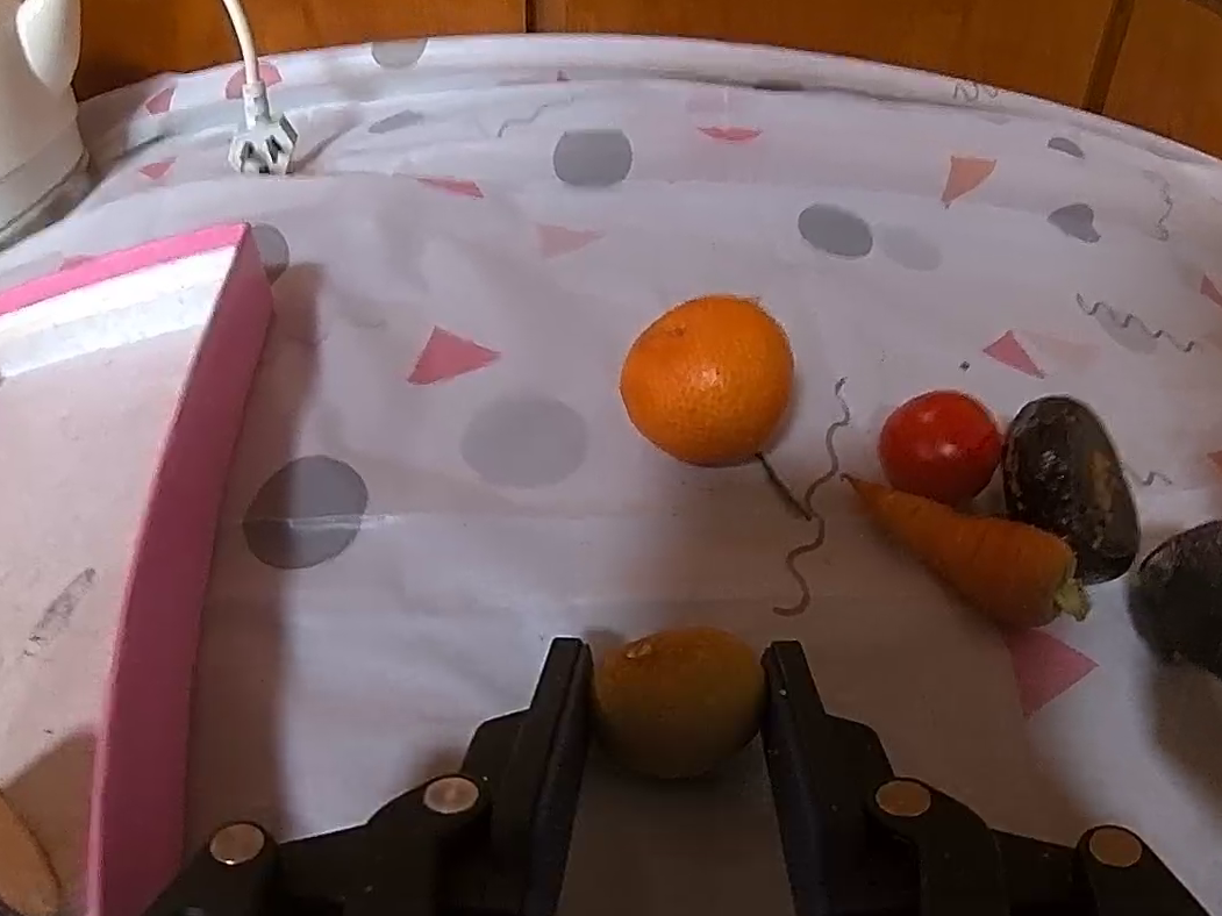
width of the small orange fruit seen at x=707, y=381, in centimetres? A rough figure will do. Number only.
4
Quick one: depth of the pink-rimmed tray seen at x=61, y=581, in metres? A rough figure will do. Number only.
0.12
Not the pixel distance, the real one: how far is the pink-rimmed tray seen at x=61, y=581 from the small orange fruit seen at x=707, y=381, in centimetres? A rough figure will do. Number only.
16
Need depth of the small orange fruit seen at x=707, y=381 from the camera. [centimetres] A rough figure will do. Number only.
15
